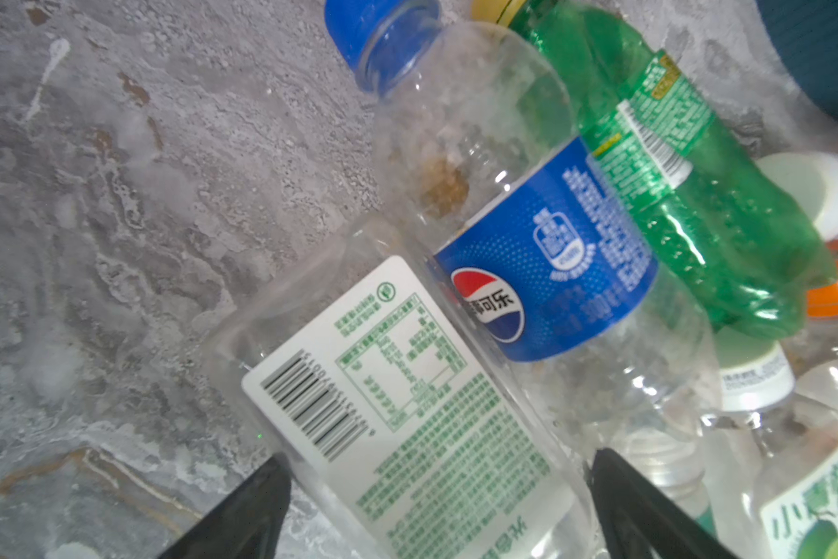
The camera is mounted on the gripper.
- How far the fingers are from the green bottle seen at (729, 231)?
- From the fingertips, the distance to the green bottle seen at (729, 231) comes to 121 mm.
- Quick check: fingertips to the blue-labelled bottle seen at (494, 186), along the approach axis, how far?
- In the pointing direction, the distance still to close between the jaws and the blue-labelled bottle seen at (494, 186) is 20 mm.
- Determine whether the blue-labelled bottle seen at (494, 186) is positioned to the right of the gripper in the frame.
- yes
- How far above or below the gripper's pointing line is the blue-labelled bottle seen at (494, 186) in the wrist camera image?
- In the gripper's frame, the blue-labelled bottle seen at (494, 186) sits relative to its pointing line, up or down, at 74 mm up.
